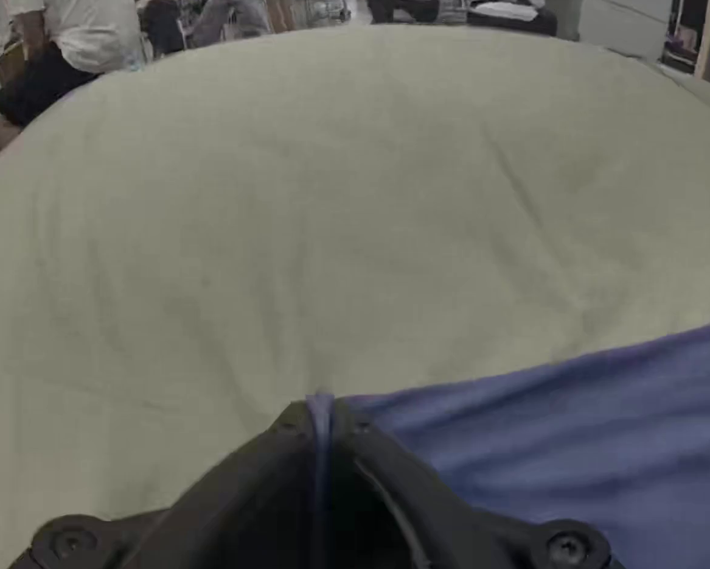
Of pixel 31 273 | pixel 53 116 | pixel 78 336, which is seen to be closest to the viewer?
pixel 78 336

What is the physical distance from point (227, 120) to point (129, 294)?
24.5 cm

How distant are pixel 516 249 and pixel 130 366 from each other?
241mm

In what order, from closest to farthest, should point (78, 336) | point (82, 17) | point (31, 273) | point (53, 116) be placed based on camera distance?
point (78, 336) → point (31, 273) → point (53, 116) → point (82, 17)

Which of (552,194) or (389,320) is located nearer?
(389,320)

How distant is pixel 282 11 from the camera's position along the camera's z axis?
1596 millimetres

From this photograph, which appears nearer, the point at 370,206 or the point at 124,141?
the point at 370,206

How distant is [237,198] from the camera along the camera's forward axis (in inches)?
9.72

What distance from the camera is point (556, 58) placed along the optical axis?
19.97 inches

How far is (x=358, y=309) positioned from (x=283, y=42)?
0.661 m

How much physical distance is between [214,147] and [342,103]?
0.149 metres

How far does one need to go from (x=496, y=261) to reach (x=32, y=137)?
0.828 meters

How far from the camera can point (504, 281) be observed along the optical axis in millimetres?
195

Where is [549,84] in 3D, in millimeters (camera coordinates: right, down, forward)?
(292, -280, 400)

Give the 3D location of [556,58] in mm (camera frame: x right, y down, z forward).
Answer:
(407, -424, 508)

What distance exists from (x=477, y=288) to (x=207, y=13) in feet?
8.171

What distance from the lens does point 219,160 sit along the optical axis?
11.29 inches

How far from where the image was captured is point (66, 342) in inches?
6.63

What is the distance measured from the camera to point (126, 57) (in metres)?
0.918

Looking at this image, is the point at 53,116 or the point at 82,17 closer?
the point at 53,116

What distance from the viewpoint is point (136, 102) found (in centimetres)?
44.7

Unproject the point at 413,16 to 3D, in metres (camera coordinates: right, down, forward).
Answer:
(0.620, -2.473, 2.571)

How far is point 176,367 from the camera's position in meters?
0.163
